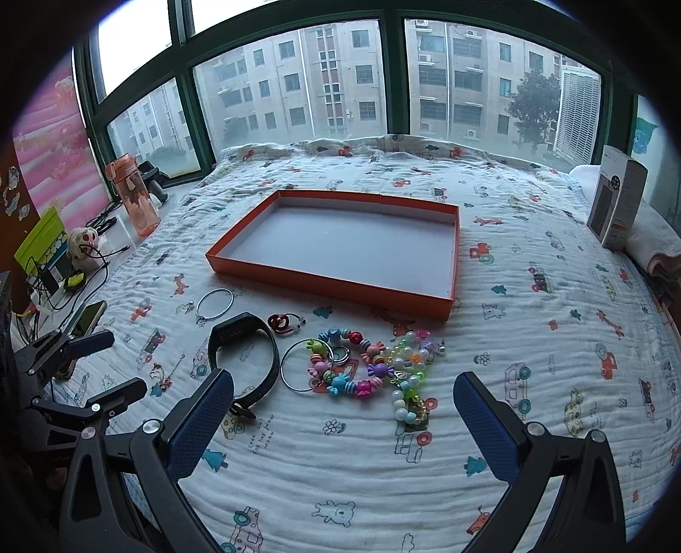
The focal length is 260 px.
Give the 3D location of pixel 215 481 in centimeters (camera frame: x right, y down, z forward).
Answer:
(-9.7, 14.4, 14.6)

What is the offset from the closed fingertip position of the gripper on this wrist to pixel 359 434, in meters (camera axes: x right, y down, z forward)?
(0.012, 0.067, 0.045)

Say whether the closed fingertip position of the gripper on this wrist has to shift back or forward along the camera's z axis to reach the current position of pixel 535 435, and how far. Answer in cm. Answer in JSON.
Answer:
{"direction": "back", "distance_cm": 7.4}

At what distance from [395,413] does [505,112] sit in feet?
2.37

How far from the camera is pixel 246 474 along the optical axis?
0.15 m

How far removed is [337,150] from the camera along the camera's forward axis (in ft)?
1.98

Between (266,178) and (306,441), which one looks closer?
(306,441)

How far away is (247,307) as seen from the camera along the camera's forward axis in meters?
0.28

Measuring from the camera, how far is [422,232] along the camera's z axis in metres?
0.35

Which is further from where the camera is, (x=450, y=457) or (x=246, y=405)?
(x=246, y=405)

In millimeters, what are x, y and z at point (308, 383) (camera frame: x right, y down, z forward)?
(-28, 75, 209)

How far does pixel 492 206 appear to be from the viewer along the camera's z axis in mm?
389

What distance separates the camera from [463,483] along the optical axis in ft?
0.44

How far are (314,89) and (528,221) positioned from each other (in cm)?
59.9

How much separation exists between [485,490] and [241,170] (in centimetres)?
79.2

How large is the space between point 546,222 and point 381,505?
0.48 metres

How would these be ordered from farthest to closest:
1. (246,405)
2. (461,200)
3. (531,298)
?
(461,200) → (531,298) → (246,405)

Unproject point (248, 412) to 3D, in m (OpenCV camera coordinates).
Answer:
(-0.072, 0.092, 0.179)

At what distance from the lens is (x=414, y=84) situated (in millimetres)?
469

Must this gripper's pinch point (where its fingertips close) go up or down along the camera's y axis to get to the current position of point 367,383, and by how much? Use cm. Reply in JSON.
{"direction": "down", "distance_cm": 3.3}

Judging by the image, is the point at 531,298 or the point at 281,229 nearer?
the point at 531,298

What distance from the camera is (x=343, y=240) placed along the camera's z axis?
34.7 centimetres

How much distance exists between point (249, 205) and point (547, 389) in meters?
0.54

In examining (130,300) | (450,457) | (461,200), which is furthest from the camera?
(461,200)

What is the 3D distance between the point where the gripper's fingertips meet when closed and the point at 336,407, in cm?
8.2

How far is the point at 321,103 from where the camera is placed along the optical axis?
561 millimetres
